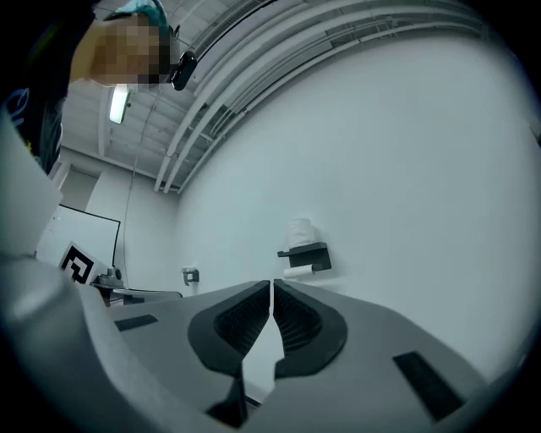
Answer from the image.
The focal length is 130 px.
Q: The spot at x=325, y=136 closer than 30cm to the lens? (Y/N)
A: N
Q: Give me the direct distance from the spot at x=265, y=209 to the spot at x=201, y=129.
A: Around 127.9cm.
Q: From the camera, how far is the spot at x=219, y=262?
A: 84.8cm, roughly.
